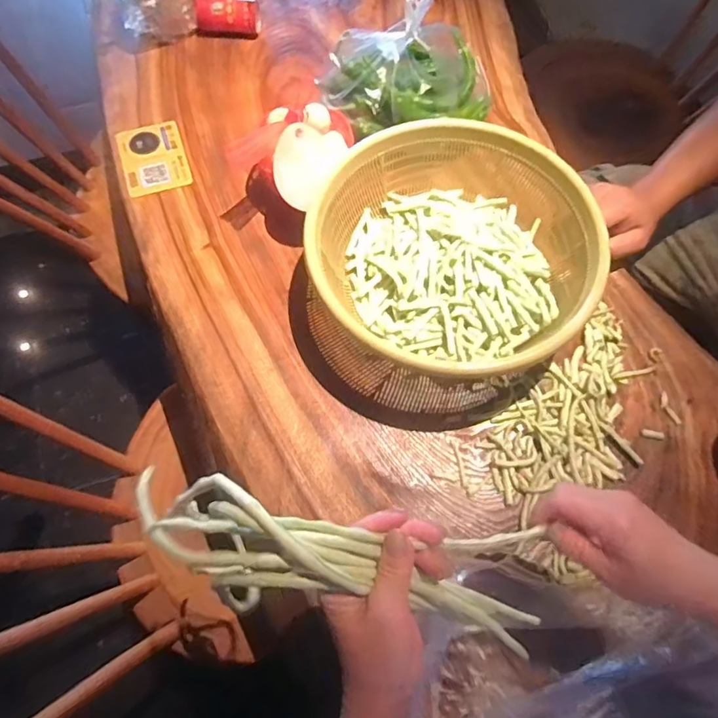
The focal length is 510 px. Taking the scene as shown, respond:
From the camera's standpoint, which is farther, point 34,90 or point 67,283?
point 67,283

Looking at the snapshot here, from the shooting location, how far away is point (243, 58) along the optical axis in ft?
2.731

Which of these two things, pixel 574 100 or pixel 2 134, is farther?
pixel 574 100

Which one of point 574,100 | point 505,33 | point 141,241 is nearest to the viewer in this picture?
point 141,241

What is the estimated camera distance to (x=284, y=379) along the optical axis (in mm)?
617

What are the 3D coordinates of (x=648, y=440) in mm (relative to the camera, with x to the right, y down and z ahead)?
(330, 93, 587)

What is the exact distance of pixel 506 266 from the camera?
0.592 meters

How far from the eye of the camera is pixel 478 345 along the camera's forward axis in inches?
22.83

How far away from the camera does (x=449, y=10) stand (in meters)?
0.856

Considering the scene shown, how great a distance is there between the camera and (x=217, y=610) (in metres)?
0.753

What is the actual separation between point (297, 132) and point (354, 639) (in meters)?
0.547

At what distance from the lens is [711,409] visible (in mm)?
600

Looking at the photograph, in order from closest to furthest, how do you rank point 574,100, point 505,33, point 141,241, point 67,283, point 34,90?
point 141,241
point 505,33
point 34,90
point 574,100
point 67,283

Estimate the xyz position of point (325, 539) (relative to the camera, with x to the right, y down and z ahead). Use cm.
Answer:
(-2.1, 11.2, 32.0)

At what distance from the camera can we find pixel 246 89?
80.5cm

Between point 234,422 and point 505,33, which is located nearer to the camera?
point 234,422

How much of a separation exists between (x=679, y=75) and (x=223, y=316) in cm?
118.2

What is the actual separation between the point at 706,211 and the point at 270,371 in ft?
2.275

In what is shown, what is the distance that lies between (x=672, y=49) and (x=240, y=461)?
131.2 cm

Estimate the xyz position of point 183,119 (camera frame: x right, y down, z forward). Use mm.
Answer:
(-264, -361, 776)

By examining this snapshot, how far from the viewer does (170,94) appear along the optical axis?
0.797 m

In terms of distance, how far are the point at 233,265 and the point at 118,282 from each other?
0.405 m

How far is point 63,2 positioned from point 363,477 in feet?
7.743
